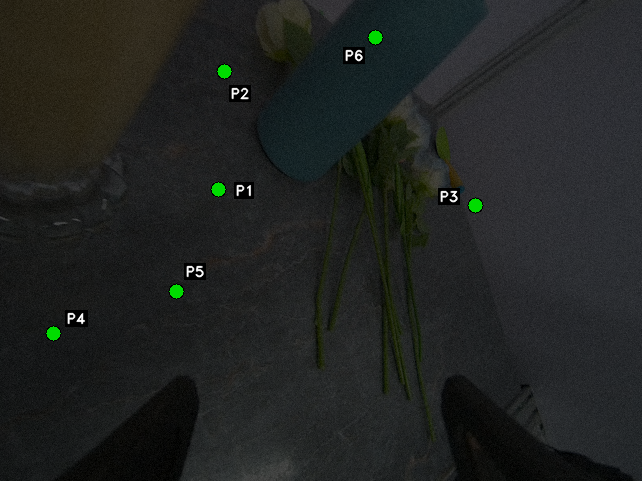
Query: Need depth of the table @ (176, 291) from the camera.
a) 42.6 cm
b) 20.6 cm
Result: b
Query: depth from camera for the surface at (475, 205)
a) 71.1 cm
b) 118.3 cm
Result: a
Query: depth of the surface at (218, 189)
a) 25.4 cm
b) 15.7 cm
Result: a
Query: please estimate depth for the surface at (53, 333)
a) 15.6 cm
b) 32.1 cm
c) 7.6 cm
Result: a
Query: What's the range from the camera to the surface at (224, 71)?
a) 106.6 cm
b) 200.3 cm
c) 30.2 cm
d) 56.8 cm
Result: c
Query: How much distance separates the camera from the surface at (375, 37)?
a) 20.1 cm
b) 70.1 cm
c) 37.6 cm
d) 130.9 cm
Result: a
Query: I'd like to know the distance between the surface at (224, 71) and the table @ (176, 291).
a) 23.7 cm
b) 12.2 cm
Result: a
